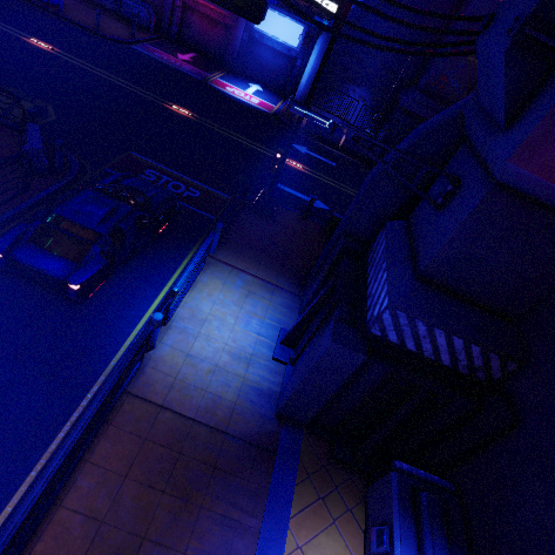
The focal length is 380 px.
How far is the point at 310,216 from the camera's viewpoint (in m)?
16.0

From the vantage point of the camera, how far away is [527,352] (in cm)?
749

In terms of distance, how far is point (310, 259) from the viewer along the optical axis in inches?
525

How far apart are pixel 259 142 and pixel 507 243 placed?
1604 cm

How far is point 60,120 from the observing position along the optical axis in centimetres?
1416

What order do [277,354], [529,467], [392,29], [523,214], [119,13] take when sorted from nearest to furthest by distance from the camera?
1. [523,214]
2. [529,467]
3. [277,354]
4. [392,29]
5. [119,13]

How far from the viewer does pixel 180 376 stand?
8.25 metres

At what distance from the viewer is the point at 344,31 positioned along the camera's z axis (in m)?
23.5

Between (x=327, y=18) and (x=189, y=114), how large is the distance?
61.5ft

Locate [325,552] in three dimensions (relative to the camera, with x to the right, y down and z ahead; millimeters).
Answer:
(870, 4939, 6849)

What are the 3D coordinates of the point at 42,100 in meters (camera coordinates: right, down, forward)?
(-9.26, -7.01, 14.73)

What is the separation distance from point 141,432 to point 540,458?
23.0 ft

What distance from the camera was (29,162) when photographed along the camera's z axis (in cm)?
1016

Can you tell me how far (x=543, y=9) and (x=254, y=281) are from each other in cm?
864

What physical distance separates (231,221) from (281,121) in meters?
13.0

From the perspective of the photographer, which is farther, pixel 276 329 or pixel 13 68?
pixel 13 68

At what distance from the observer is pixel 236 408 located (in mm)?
8195

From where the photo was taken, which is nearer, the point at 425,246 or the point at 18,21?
the point at 425,246

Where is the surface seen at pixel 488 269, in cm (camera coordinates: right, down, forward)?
(353, -14, 626)

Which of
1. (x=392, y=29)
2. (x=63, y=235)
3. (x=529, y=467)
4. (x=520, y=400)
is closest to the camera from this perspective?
(x=529, y=467)

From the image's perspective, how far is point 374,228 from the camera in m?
9.42

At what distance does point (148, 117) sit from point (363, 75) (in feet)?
49.9

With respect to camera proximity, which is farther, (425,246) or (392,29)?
(392,29)
